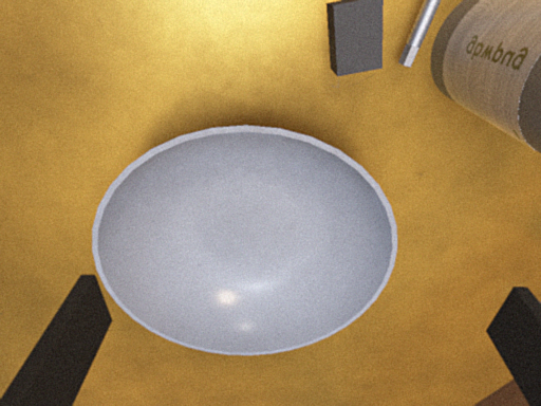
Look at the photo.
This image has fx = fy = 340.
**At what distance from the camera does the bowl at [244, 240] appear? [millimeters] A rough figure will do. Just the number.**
248

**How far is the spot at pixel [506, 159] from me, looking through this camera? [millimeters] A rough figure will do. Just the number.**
225

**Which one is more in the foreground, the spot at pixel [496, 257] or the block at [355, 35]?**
block at [355, 35]

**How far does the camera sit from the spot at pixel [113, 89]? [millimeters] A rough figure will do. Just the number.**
189

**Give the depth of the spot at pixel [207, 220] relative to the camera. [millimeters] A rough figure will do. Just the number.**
237

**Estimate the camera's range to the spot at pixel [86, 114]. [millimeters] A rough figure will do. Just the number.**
197

